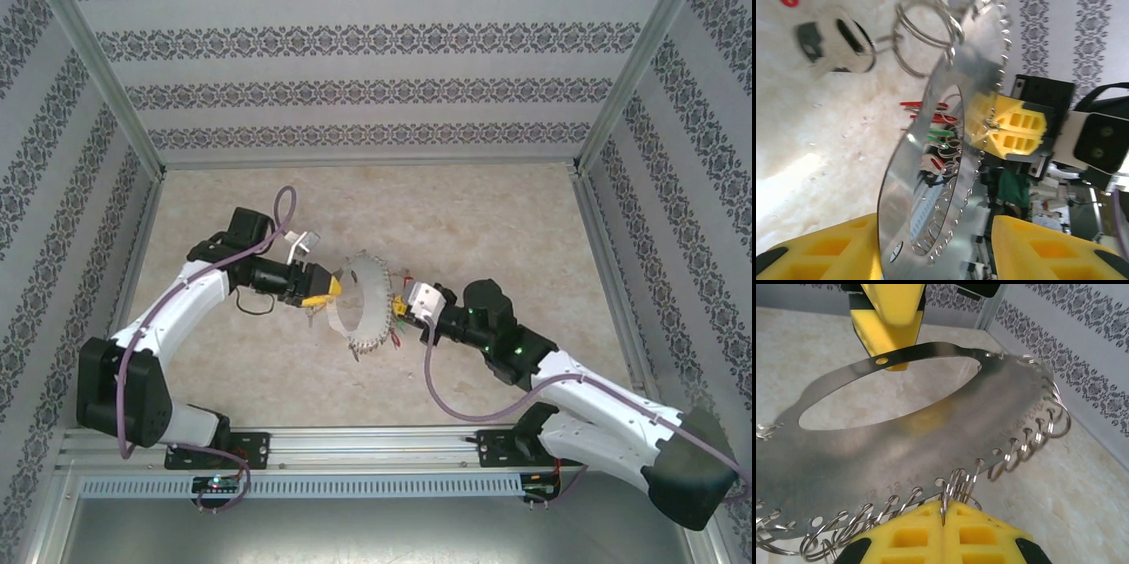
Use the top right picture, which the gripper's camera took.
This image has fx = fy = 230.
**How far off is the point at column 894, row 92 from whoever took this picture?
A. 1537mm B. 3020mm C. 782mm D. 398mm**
D.

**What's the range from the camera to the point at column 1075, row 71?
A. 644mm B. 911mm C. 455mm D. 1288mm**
A.

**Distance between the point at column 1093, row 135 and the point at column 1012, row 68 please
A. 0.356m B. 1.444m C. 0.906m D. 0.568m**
D.

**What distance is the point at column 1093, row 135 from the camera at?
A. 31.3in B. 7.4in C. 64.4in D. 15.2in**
B.

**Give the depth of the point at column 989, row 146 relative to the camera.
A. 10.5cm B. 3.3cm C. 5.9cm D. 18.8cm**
D.

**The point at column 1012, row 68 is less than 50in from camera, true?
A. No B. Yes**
B.

